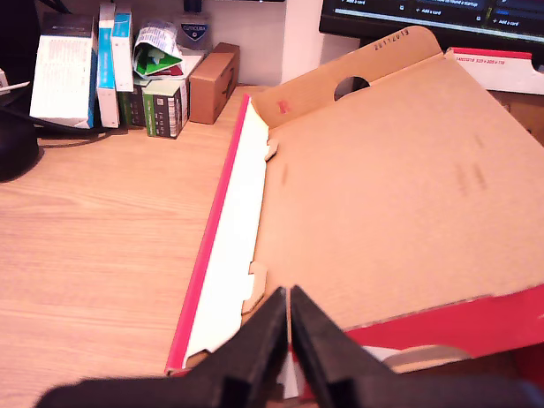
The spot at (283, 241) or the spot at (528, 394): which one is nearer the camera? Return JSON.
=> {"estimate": "spot at (528, 394)"}
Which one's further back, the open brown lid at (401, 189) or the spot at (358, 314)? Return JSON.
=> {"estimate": "open brown lid at (401, 189)"}
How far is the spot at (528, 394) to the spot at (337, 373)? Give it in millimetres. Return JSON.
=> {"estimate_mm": 34}
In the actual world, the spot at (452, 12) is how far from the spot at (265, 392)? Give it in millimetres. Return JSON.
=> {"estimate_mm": 458}
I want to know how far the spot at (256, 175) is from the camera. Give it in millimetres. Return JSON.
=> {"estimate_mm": 367}
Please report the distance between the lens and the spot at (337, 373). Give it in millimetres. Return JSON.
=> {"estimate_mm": 78}
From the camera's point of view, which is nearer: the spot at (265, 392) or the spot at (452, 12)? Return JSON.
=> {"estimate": "spot at (265, 392)"}
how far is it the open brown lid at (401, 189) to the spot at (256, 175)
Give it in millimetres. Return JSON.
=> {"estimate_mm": 143}
